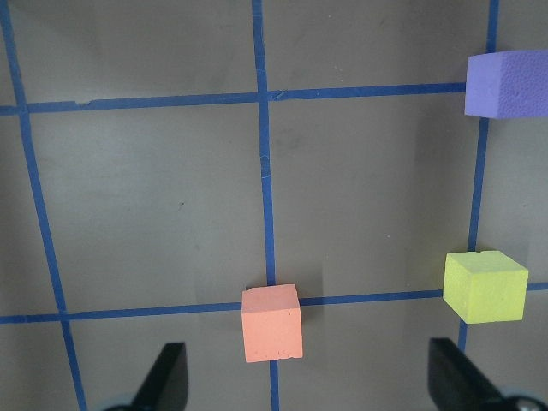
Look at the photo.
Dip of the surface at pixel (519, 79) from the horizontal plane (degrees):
8°
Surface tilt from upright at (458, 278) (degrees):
1°
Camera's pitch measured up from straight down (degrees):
16°
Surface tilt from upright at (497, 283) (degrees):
86°
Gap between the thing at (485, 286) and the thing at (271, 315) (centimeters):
17.0 centimetres
